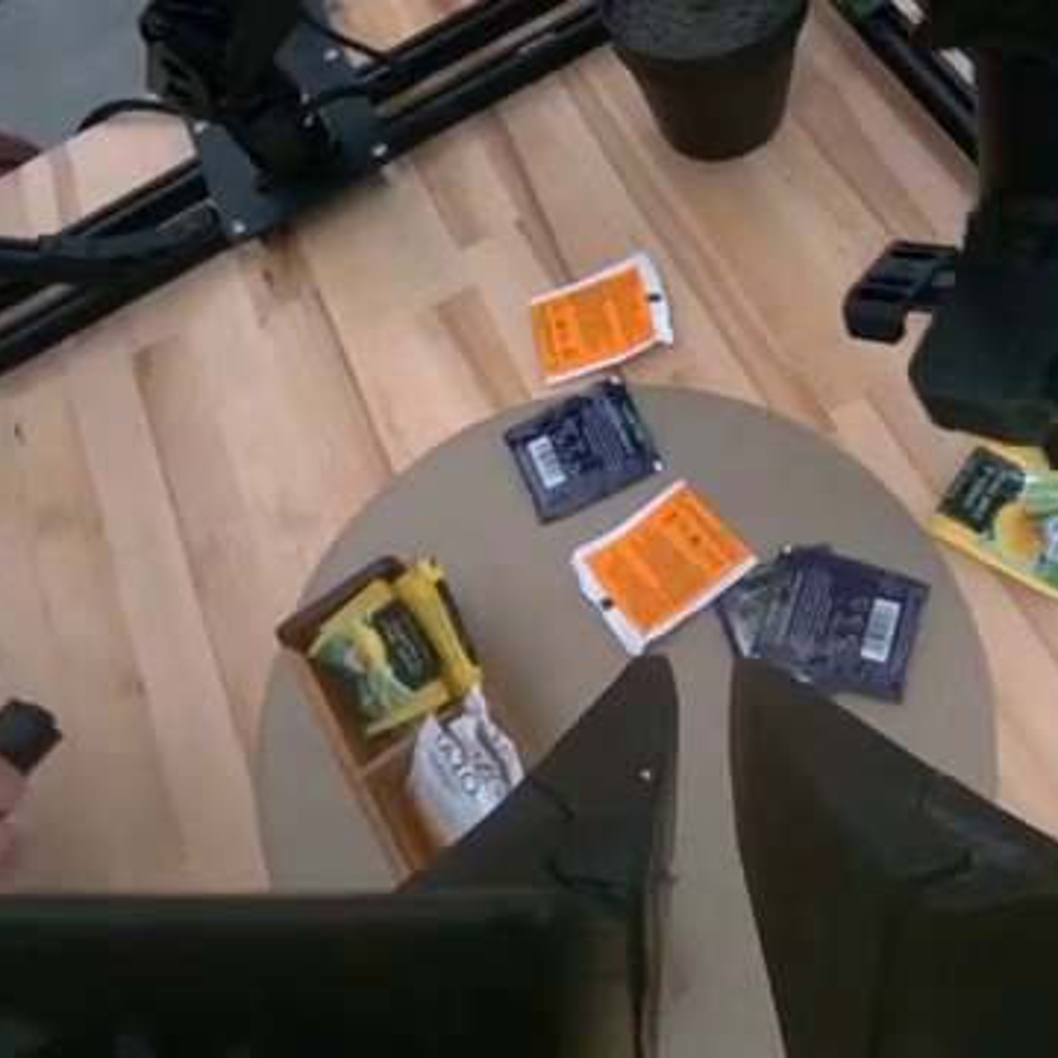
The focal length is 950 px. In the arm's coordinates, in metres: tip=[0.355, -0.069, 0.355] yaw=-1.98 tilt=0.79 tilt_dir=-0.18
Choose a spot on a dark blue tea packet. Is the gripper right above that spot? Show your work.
Dark blue tea packet: at (583, 451)
Going straight down, the gripper lands at: (820, 880)
Offset right in the image ≈ -0.113 m
Offset up in the image ≈ 0.228 m
Image right, in the arm's axes = (cos(yaw), sin(yaw)) = (cos(-1.98), sin(-1.98)) = (-0.398, -0.917)
Image up, in the arm's axes = (-sin(yaw), cos(yaw)) = (0.917, -0.398)
Move = offset right × image right + offset up × image up = -0.113 × (-0.398, -0.917) + 0.228 × (0.917, -0.398) = (0.254, 0.013) m
New position = tip + move = (0.355, -0.069) + (0.254, 0.013) = (0.609, -0.056) m
Length of the move = √(0.254² + 0.013²) = 0.254 m
Lined up (within 0.02 m)? 0.254 ≥ 0.02, so no
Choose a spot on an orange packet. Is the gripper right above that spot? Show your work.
Orange packet: at (668, 559)
Going straight down, the gripper lands at: (820, 880)
Offset right in the image ≈ -0.066 m
Offset up in the image ≈ 0.159 m
Image right, in the arm's axes = (cos(yaw), sin(yaw)) = (cos(-1.98), sin(-1.98)) = (-0.398, -0.917)
Image up, in the arm's axes = (-sin(yaw), cos(yaw)) = (0.917, -0.398)
Move = offset right × image right + offset up × image up = -0.066 × (-0.398, -0.917) + 0.159 × (0.917, -0.398) = (0.172, -0.003) m
New position = tip + move = (0.355, -0.069) + (0.172, -0.003) = (0.527, -0.072) m
Length of the move = √(0.172² + (-0.003)²) = 0.172 m
Lined up (within 0.02 m)? 0.172 ≥ 0.02, so no
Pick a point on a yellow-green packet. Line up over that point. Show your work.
Yellow-green packet: at (1027, 515)
Going straight down, the gripper lands at: (820, 880)
Offset right in the image ≈ 0.115 m
Offset up in the image ≈ 0.170 m
Image right, in the arm's axes = (cos(yaw), sin(yaw)) = (cos(-1.98), sin(-1.98)) = (-0.398, -0.917)
Image up, in the arm's axes = (-sin(yaw), cos(yaw)) = (0.917, -0.398)
Move = offset right × image right + offset up × image up = 0.115 × (-0.398, -0.917) + 0.170 × (0.917, -0.398) = (0.110, -0.173) m
New position = tip + move = (0.355, -0.069) + (0.110, -0.173) = (0.465, -0.242) m
Length of the move = √(0.110² + (-0.173)²) = 0.205 m
Lined up before the move (within 0.02 m)? 0.205 ≥ 0.02, so no
